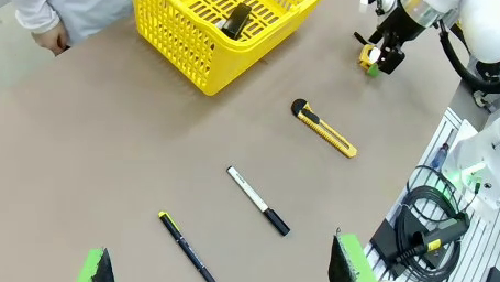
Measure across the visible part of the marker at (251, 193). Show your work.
True size ≈ 13.7 cm
Edge pixels: (229, 166), (286, 233)
Size in pixels = √((286 − 229)² + (233 − 166)²) = 88 px
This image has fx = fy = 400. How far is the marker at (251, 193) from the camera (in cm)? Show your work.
Distance = focal length × true size / size in pixels = 400 × 13.7 / 88 = 62.3 cm
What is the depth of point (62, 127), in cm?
60.5
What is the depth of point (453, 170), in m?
0.871
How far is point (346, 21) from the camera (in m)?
0.838
